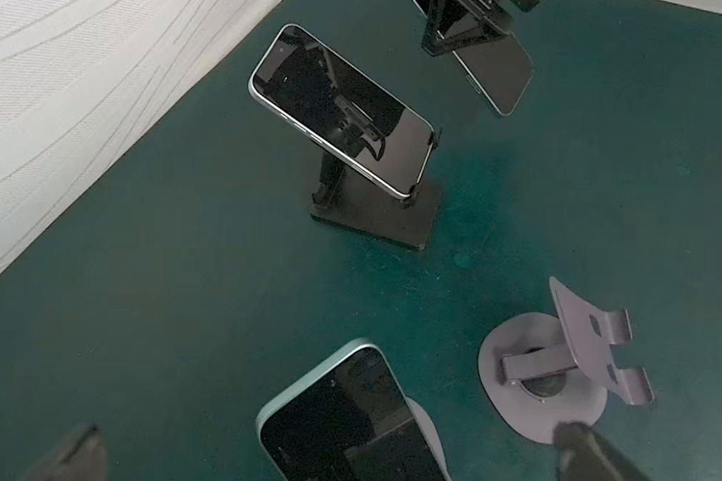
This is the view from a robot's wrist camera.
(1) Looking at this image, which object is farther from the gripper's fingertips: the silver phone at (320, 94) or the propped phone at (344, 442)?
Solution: silver phone
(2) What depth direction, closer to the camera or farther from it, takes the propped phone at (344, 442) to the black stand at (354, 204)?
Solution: farther
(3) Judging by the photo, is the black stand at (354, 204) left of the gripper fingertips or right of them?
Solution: right
